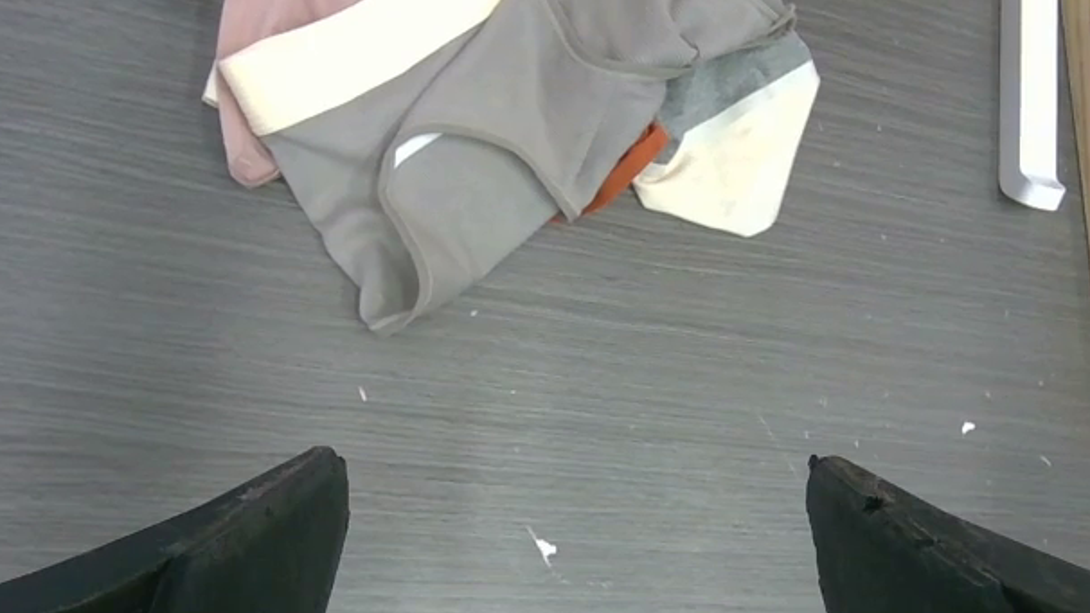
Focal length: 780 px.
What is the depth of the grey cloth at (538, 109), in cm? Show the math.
True span ≈ 9.7 cm
Edges: (484, 24), (593, 193)
Span in pixels = √((593 - 484)² + (193 - 24)²) = 201 px
Depth = focal length · true span / span in pixels = 780 · 9.7 / 201 = 37.6 cm
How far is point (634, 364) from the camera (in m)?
0.427
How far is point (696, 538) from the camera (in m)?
0.428
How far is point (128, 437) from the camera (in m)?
0.354
